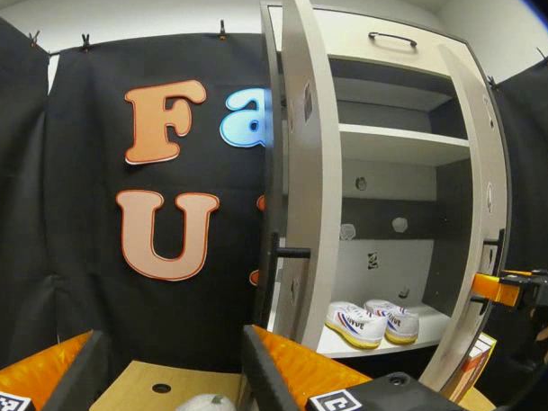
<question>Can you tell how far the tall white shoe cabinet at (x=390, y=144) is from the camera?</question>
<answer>59.5 cm</answer>
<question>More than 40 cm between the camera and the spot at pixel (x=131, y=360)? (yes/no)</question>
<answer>yes</answer>
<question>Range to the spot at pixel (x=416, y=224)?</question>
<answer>78.8 cm</answer>
